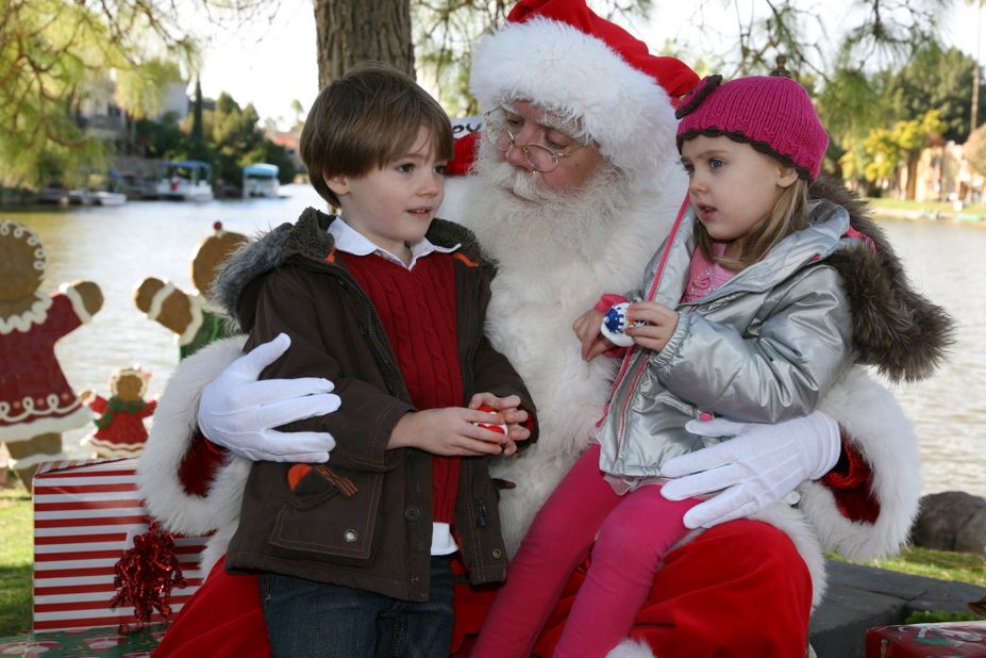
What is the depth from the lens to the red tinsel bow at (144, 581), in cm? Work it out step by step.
Edges: (149, 519), (148, 623)
Physical size across the line of sight ≈ 27.0 cm
Apparent size = √((149 − 148)² + (623 − 519)²) = 104 px
Focal length ≈ 980 px
Distance from the camera = focal length × physical size / apparent size = 980 × 27.0 / 104 = 254.4 cm
